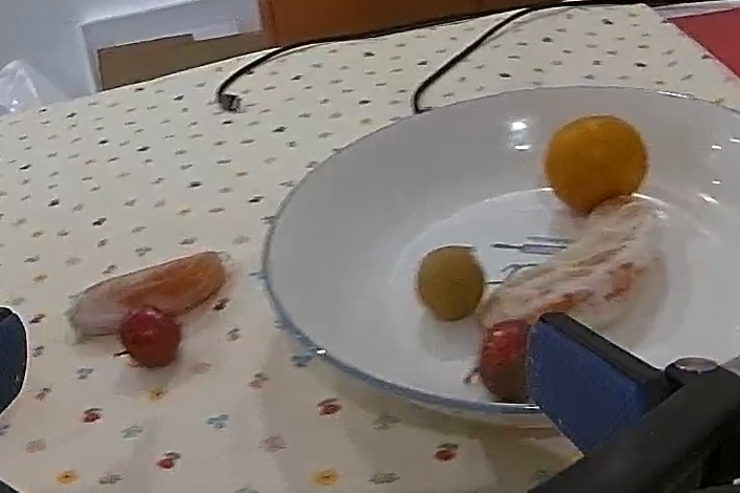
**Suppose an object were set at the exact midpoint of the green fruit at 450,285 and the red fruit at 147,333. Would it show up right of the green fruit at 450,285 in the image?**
no

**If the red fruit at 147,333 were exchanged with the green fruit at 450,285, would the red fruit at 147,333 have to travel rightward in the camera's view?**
yes

